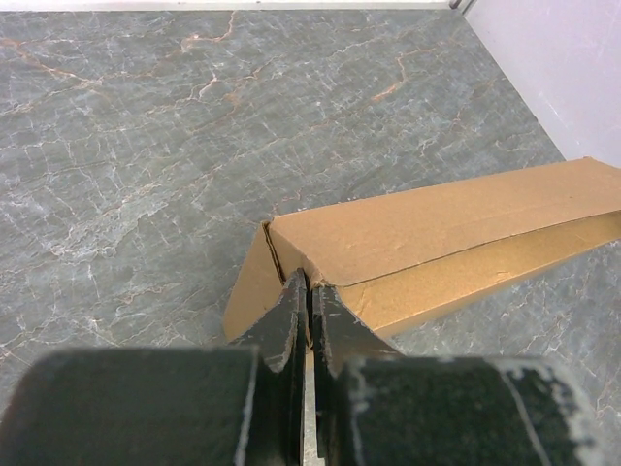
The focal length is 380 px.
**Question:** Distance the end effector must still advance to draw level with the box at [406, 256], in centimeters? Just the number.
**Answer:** 1.6

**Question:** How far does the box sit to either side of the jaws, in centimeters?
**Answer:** right 4.1

